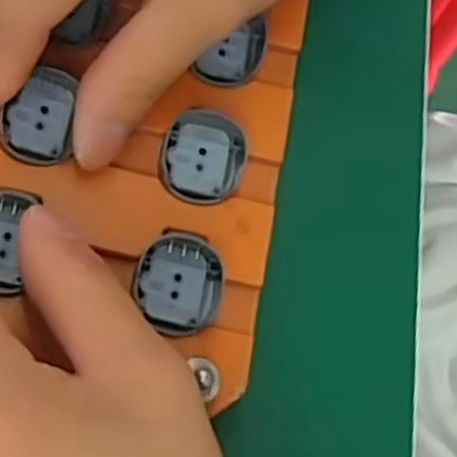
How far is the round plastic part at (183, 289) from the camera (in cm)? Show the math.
Edge pixels: (177, 231), (177, 336)
True size ≈ 3.1 cm
Size in pixels = 336 - 231 = 105 px
Focal length ≈ 760 px
Distance from the camera = focal length × true size / size in pixels = 760 × 3.1 / 105 = 22.4 cm
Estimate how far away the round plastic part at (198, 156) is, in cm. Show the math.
Edge pixels: (203, 108), (203, 204)
True size ≈ 2.9 cm
Size in pixels = 204 - 108 = 96 px
Distance from the camera = focal length × true size / size in pixels = 760 × 2.9 / 96 = 23.0 cm
